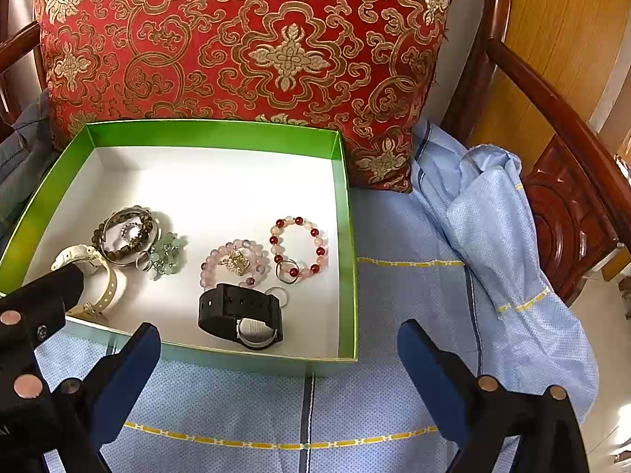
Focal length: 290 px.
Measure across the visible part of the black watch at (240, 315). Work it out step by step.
Real span ≈ 5.6 cm
Opposite edges: (199, 303), (282, 328)
Apparent span = √((282 − 199)² + (328 − 303)²) = 87 px
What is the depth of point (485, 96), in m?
0.300
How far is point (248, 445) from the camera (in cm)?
17.3
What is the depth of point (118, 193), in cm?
28.8
